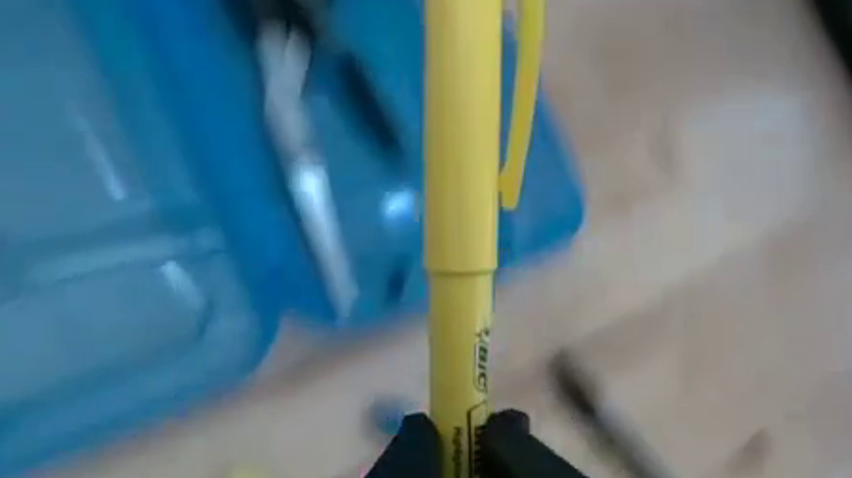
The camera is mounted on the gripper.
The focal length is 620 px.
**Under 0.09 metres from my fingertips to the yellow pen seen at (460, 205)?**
Yes.

